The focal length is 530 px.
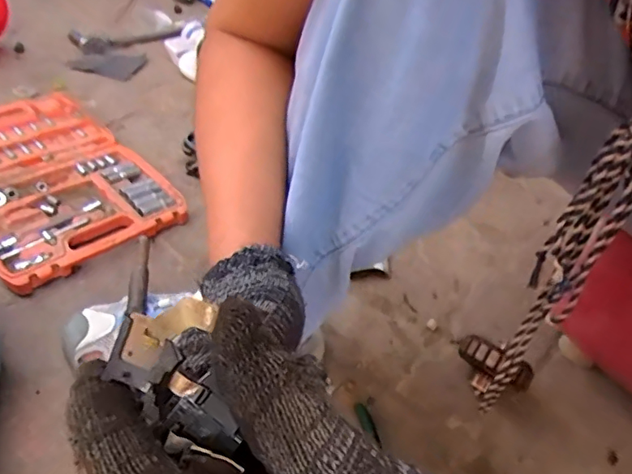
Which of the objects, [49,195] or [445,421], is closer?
[445,421]

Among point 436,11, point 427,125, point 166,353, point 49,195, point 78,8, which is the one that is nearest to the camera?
point 166,353

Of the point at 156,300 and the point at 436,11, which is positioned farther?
the point at 156,300

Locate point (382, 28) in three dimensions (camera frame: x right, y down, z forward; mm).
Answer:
(31, -99, 252)

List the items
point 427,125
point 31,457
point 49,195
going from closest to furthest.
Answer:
point 427,125
point 31,457
point 49,195

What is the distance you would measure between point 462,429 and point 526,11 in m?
0.450

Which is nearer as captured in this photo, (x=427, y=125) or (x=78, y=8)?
(x=427, y=125)

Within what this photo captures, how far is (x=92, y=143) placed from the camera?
2.626 ft

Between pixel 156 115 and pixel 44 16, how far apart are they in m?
0.445

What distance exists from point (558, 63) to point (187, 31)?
3.252 ft

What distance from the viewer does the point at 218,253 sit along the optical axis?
0.300 meters

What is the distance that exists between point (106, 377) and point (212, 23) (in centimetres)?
28.2

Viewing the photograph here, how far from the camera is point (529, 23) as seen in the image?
0.229 metres

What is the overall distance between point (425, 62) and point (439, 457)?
0.419m

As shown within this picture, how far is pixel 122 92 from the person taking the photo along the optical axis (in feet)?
3.154

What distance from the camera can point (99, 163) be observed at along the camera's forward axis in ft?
2.501

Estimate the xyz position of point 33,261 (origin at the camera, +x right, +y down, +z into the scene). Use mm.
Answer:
(-334, 29, 613)

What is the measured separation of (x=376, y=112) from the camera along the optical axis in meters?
0.276

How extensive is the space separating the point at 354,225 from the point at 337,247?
3.3 cm

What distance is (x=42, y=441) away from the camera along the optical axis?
1.558ft

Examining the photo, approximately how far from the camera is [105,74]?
1019 millimetres

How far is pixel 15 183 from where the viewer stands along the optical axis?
704 millimetres

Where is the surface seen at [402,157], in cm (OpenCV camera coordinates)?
(4.7, -4.4, 29.2)
